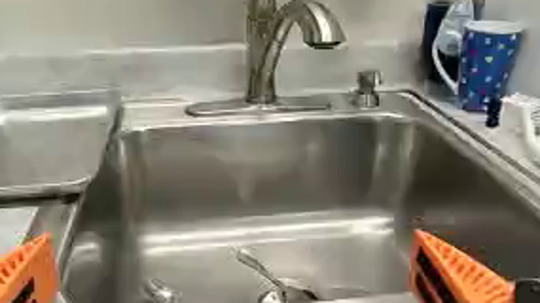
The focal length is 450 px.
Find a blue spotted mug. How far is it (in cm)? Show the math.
Pixel: (491, 40)
Endpoints: (464, 36), (507, 81)
Size in pixels = sqrt((507 - 464)**2 + (81 - 36)**2) = 62 px
Physical size ~ 10.4 cm
Distance from the camera = focal length * physical size / size in pixels = 450 * 10.4 / 62 = 75.5 cm
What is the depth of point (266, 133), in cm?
77.6
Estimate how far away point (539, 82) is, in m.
0.717
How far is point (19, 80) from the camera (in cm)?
80.8
